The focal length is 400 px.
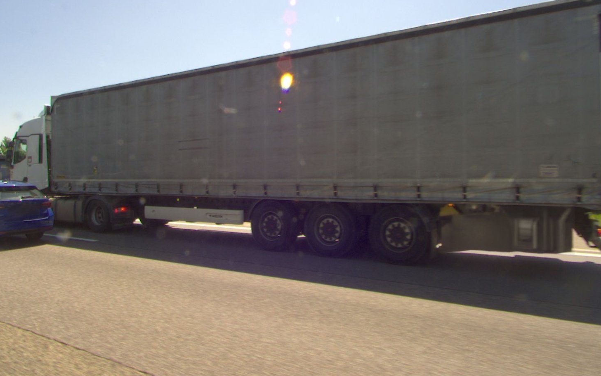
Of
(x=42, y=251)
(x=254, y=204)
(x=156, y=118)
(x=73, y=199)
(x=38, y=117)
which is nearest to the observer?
(x=42, y=251)

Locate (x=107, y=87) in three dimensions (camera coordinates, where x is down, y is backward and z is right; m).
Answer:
(-2.68, -10.75, -5.34)

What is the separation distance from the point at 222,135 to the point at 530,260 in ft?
21.5

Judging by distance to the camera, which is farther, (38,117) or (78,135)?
(38,117)

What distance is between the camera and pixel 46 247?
27.7 ft

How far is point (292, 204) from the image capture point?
27.7 feet

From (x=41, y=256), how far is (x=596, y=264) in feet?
33.7

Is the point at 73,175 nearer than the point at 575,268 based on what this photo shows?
No

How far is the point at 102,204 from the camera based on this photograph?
36.0 feet

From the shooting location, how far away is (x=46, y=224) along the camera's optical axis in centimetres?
876

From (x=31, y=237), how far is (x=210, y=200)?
4.80m

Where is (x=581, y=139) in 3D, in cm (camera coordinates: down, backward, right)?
(-67, -603, 393)

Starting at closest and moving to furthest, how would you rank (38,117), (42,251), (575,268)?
1. (575,268)
2. (42,251)
3. (38,117)

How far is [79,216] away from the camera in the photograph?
11504 mm

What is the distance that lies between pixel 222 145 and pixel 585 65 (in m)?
6.46

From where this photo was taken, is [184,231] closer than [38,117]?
Yes

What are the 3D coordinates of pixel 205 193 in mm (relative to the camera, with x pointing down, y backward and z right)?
(116, -9168, -2200)

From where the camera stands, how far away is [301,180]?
8.00m

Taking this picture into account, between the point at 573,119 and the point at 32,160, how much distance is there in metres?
14.2

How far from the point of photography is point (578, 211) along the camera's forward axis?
6.49m

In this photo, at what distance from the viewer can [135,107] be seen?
33.4ft

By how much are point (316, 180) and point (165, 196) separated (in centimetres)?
478

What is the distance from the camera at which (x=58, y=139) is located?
11.9 meters
